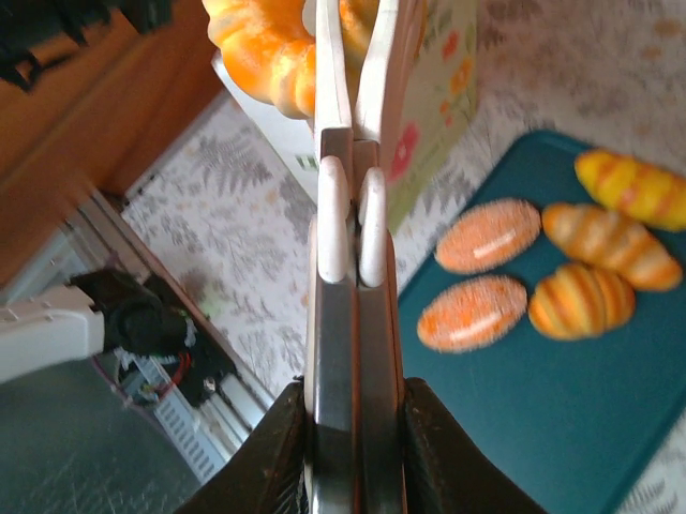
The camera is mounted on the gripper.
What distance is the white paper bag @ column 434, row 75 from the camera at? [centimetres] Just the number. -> 38.5
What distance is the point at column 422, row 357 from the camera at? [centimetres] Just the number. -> 45.0
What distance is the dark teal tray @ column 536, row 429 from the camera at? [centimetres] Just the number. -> 39.6
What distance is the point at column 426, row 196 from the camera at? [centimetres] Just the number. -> 51.3
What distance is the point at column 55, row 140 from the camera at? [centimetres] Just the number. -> 59.9
